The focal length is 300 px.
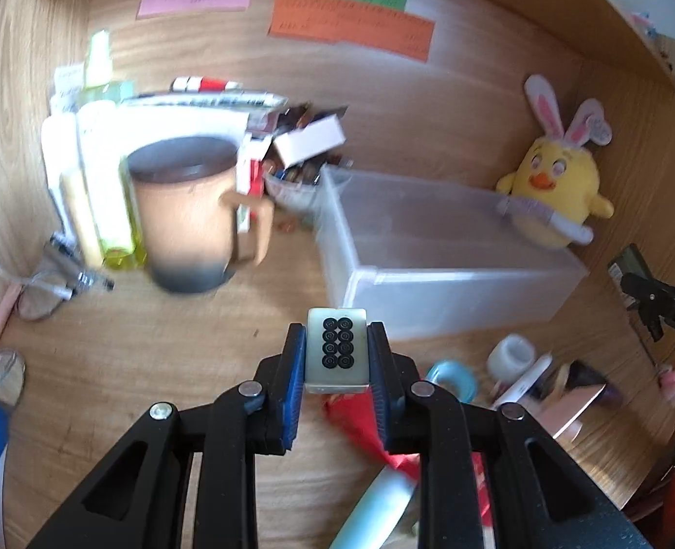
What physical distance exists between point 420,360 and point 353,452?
0.092 metres

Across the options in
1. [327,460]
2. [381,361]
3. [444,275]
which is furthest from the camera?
[444,275]

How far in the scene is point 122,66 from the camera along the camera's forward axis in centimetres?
23.5

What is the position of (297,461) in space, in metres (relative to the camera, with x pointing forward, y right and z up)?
(0.151, -0.023, -0.111)

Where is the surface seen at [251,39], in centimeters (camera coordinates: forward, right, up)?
(26.5, -10.4, 27.7)

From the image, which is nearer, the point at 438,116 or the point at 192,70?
the point at 192,70

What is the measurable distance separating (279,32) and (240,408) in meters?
0.378

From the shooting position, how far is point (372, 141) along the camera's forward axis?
0.382 m

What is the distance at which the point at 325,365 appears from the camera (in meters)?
0.107

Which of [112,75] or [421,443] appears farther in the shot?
[112,75]

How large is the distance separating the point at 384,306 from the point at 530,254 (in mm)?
238

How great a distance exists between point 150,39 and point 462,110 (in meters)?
0.444

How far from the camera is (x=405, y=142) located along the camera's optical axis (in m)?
0.391

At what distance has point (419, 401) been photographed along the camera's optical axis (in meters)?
0.073

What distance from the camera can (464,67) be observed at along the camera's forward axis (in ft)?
1.053

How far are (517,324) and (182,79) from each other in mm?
470

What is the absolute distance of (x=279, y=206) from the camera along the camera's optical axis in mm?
359

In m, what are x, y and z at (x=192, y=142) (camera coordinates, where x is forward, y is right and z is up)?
(0.199, -0.115, 0.102)

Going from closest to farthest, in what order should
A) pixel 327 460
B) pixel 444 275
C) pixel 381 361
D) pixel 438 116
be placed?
pixel 381 361 → pixel 327 460 → pixel 444 275 → pixel 438 116

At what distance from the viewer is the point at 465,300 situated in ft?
0.685

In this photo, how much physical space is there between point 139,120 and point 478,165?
0.473 m

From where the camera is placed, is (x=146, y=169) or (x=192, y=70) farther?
(x=192, y=70)

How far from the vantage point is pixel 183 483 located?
5.4 centimetres
